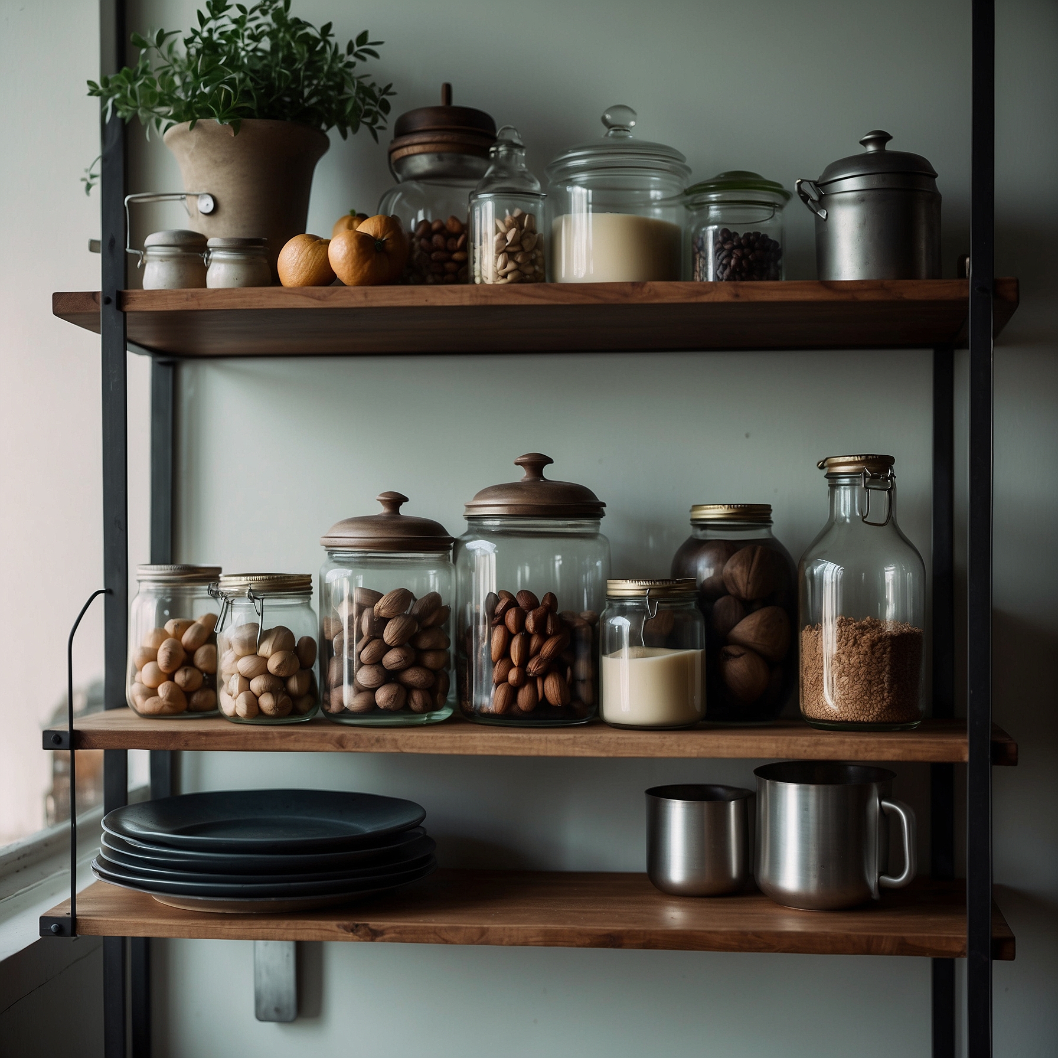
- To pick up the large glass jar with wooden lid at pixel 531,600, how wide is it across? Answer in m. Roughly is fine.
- 0.12 metres.
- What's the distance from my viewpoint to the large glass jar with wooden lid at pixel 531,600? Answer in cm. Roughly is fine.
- 127 centimetres.
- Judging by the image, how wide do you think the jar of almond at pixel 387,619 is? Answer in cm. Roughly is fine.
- 11 centimetres.
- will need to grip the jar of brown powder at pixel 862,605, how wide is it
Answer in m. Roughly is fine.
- 0.10 metres.
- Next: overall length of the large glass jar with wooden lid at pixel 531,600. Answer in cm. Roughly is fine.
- 22 centimetres.
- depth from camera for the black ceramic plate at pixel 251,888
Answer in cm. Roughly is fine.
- 124 centimetres.
